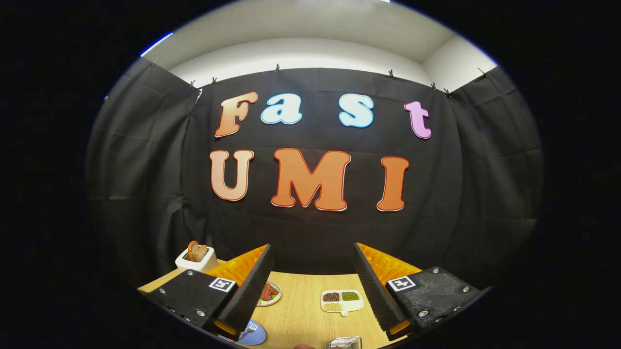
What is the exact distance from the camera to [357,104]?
704 millimetres

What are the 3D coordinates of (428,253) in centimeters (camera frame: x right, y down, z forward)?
(67.6, 49.4, 66.5)

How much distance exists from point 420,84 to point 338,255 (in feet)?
4.301

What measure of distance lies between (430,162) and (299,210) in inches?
28.69

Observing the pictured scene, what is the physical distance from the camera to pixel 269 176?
721 millimetres

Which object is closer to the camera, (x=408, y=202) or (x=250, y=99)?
(x=408, y=202)

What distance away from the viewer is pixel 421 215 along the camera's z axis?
0.674 meters

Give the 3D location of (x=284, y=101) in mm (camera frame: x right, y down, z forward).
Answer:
(-161, -480, 730)

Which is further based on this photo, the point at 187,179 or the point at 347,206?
the point at 187,179

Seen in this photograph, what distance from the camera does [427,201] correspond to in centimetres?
67.3

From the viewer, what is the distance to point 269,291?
443mm

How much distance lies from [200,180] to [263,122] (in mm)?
539

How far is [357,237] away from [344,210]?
17.2 cm

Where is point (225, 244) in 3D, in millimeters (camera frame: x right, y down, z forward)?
(-519, 426, 750)

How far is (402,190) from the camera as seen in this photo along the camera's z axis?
0.681 metres

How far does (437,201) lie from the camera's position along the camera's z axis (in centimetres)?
66.7

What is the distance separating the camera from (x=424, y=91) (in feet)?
2.209

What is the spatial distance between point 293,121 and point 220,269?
0.759 m

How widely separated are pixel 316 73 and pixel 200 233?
1337mm

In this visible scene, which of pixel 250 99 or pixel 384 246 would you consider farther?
pixel 250 99

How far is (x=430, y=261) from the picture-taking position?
0.661 meters
